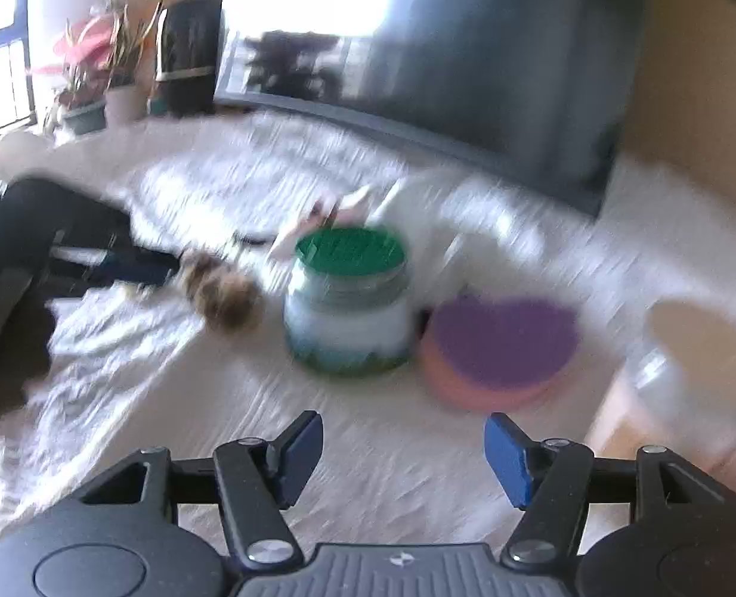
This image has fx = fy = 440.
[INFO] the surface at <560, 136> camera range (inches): 11.7
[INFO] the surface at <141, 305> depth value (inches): 13.7
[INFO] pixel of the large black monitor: <456, 51>
